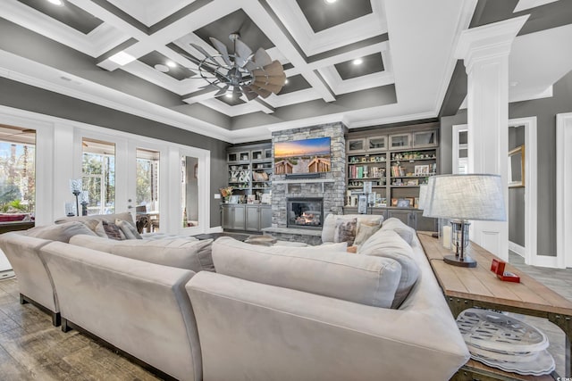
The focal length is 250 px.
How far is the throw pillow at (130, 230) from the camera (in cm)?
315.6
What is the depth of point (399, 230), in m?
2.061
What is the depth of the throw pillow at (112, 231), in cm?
295.9
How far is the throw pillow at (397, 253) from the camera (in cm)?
113.1
